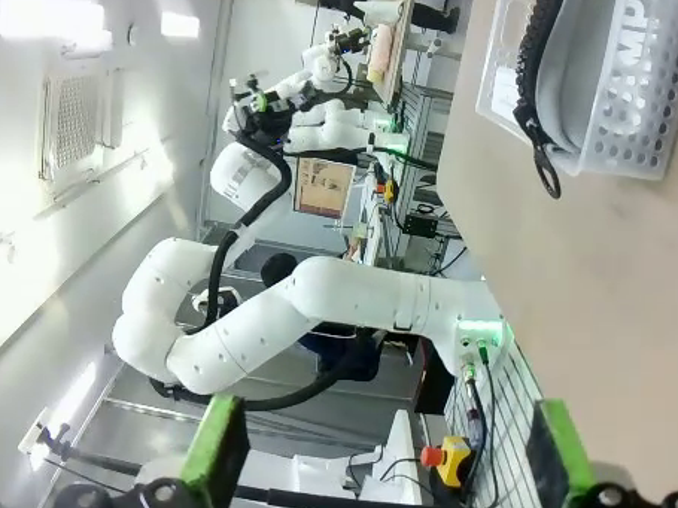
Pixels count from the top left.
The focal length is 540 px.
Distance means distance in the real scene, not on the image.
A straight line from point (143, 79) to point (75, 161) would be 1.03m long.
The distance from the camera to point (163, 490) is 0.09m.
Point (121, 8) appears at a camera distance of 3.23m.
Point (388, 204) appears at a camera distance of 1.89m.
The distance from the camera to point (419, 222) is 1.81m.
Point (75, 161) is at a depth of 3.05m.
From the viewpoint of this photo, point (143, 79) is 3.75m away.
